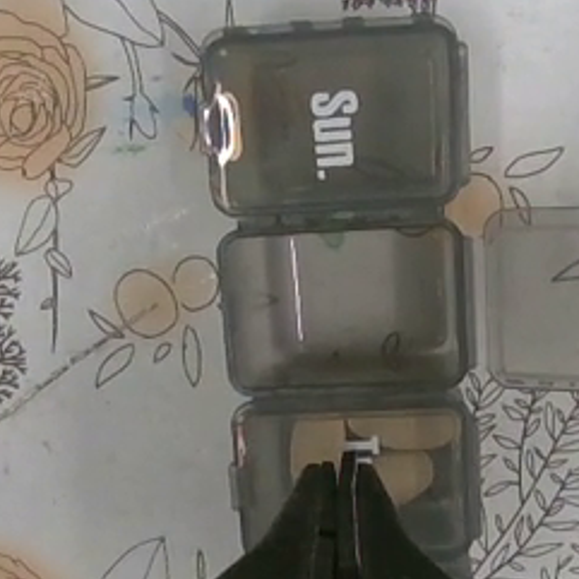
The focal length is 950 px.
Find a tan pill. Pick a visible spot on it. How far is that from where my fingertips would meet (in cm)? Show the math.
Where the fingertips would meet: pixel (340, 485), depth ~ 14.9 cm
Tan pill: pixel (421, 431), depth ~ 15.3 cm
Ahead = object depth - fingertip depth = 15.3 - 14.9 = 0.4 cm
Right of the fingertips ~ 1.3 cm
Down from the fingertips ~ -0.8 cm
Distance = sqrt(ahead**2 + right**2 + down**2) = sqrt(0.4**2 + 1.3**2 + (-0.8)**2) = 1.6 cm
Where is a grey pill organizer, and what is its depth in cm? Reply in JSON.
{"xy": [330, 123], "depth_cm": 14.0}
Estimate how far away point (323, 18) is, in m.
0.16
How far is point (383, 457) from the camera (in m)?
0.15
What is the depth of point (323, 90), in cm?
13.9
